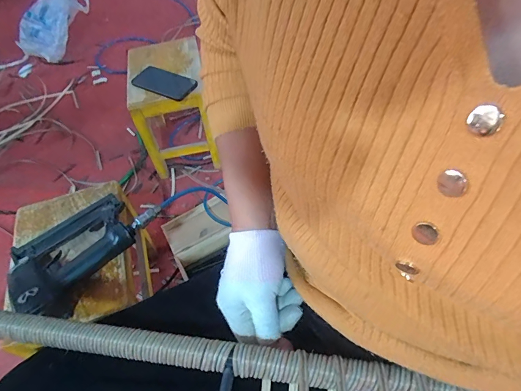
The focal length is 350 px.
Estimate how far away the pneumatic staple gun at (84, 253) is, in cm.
56.7
